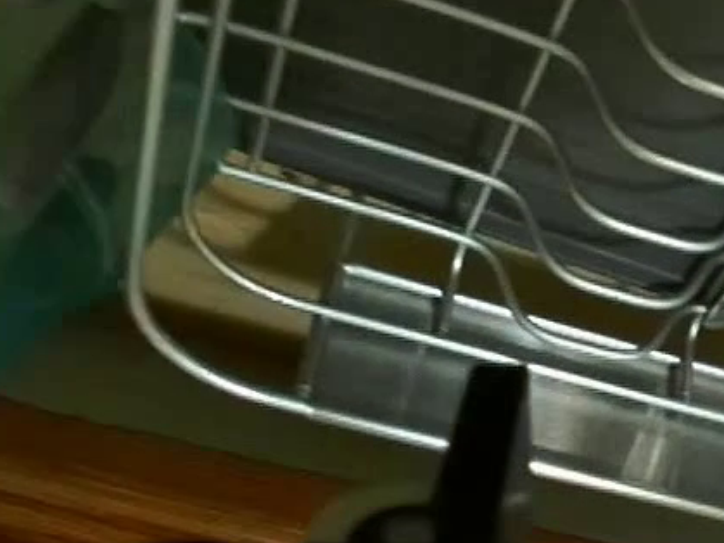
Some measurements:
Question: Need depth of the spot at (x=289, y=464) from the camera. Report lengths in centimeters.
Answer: 43.8 cm

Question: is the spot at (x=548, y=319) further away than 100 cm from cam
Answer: no

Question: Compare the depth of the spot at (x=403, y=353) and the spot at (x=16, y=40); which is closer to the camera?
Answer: the spot at (x=16, y=40)

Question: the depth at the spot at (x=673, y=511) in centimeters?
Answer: 44.2 cm

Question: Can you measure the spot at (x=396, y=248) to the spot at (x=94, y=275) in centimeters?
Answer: 10.4 cm

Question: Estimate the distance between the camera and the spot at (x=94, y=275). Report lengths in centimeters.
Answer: 37.9 cm

